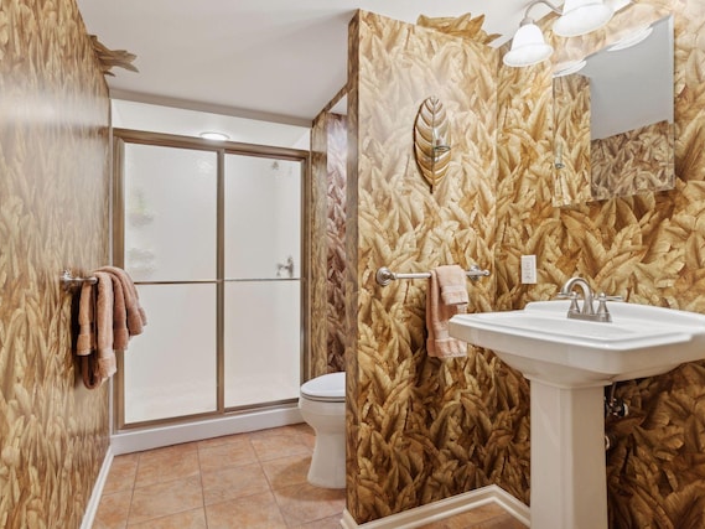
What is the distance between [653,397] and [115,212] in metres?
2.89

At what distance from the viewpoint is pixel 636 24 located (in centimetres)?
147

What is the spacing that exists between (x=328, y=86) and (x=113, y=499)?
2535 millimetres

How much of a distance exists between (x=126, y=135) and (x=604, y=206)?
2.68 m

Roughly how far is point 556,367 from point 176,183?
2.51 meters

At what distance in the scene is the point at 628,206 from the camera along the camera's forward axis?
1.49m

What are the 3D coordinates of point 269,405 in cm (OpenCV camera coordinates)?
(-61, 104, 301)

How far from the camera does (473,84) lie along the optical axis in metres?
2.01

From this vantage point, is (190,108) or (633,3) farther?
(190,108)

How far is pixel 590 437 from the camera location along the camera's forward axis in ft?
4.46

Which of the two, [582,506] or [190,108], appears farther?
[190,108]

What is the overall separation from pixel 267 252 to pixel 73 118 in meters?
1.57

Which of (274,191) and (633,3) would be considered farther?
(274,191)

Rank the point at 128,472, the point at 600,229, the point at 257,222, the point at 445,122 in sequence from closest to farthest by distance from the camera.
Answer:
the point at 600,229
the point at 445,122
the point at 128,472
the point at 257,222

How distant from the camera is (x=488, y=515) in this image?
1920 millimetres

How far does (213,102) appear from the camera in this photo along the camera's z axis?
2.67 m

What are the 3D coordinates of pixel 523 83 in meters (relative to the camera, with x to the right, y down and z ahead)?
(0.80, -0.85, 1.92)

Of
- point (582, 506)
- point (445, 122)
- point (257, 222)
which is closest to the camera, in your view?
point (582, 506)

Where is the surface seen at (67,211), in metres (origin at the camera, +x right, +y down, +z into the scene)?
(-1.05, -0.20, 1.51)

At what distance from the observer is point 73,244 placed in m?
1.60

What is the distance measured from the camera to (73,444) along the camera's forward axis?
159 cm

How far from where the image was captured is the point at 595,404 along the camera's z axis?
1.37 m

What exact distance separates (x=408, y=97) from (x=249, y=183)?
4.91ft
